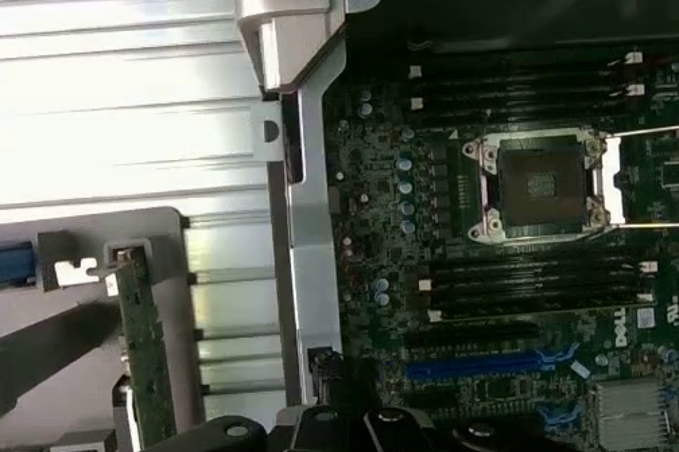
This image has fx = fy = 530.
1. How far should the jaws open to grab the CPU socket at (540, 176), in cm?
Around 8.2 centimetres across.
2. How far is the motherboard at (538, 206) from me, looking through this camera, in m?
0.354 metres, roughly.
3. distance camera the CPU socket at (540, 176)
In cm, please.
Around 35.3 centimetres.
